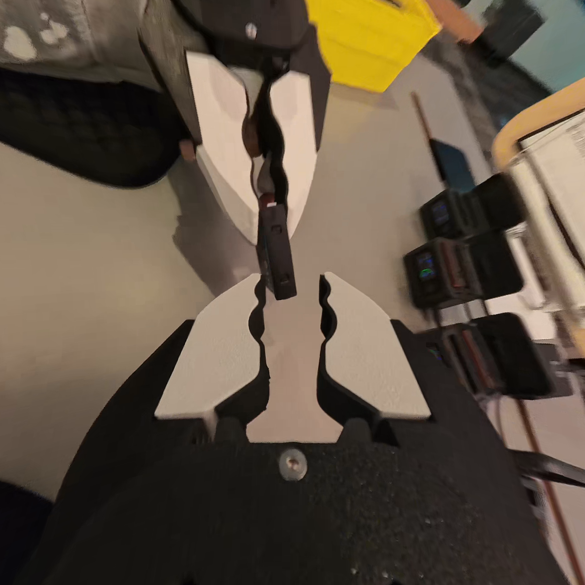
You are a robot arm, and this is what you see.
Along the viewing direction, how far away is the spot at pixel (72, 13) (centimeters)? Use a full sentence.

The spot at pixel (72, 13) is at a depth of 16.1 centimetres.

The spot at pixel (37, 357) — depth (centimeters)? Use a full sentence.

Seen from the camera, the spot at pixel (37, 357) lies at a depth of 15.4 centimetres.

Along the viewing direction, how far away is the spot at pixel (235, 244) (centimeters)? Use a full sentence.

The camera's distance to the spot at pixel (235, 244) comes out to 23.3 centimetres.

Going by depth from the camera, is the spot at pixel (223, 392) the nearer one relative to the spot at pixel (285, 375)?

yes

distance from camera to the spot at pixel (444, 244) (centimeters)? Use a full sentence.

The camera depth at the spot at pixel (444, 244) is 27.8 centimetres.

